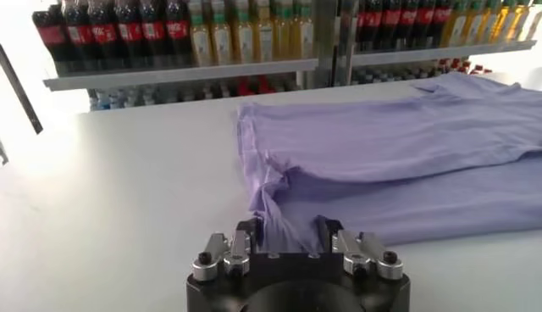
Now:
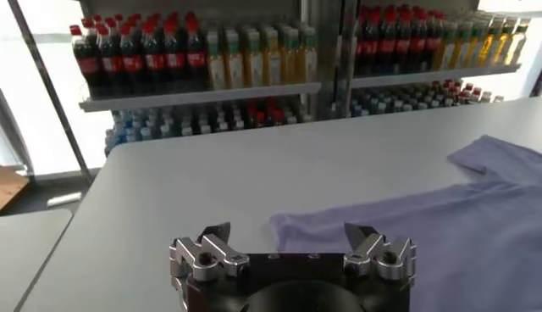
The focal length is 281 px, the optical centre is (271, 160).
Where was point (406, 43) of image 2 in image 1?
[412, 15]
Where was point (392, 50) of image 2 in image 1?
[397, 22]
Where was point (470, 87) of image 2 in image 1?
[480, 68]
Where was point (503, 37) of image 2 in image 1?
[519, 10]
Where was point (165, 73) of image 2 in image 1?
[142, 45]
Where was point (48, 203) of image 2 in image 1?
hidden
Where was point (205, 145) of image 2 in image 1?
[173, 115]
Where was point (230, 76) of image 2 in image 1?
[217, 51]
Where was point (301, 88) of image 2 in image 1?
[296, 65]
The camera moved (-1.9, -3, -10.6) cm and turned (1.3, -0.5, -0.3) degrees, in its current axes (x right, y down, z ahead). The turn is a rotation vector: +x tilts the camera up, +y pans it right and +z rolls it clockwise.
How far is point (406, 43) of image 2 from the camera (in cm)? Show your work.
Match in image 1: (412, 15)
Lens distortion: small
With the camera's turn undone = (412, 15) rotated by (-1.3, 0.5, 0.3) degrees = (414, 23)
Shift in y = 23 − 43 = -20 px
Pixels from centre = 23 − 160 = -137 px
Depth = (focal length × move down − pixels from centre × move ahead) ÷ shift = (281 × (-3) − (-137) × (-10.6)) ÷ (-20) = (-843 − 1452.2) ÷ (-20) = -2295.2 ÷ (-20) = 114.8 cm
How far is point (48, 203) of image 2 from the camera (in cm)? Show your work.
Match in image 1: hidden, so can't triangulate
Depth ≈ 152.6 cm
